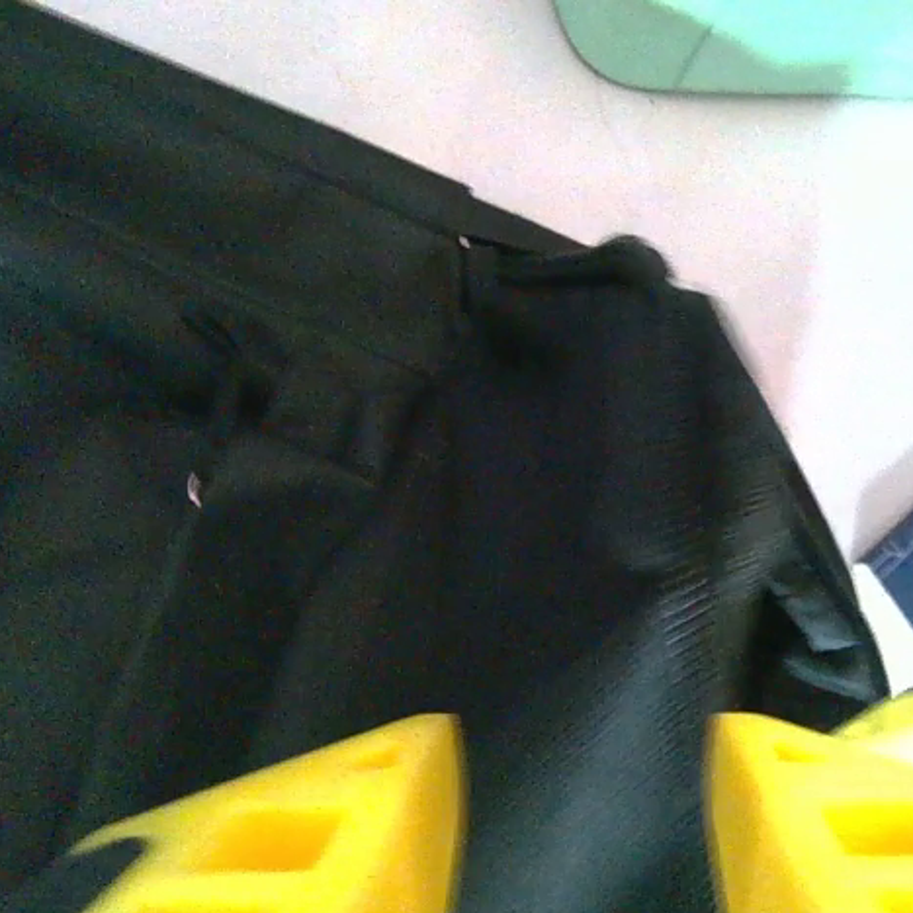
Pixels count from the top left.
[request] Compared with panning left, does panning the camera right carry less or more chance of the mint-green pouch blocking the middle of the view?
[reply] More
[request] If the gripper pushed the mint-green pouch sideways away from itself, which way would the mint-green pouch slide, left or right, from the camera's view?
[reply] Right
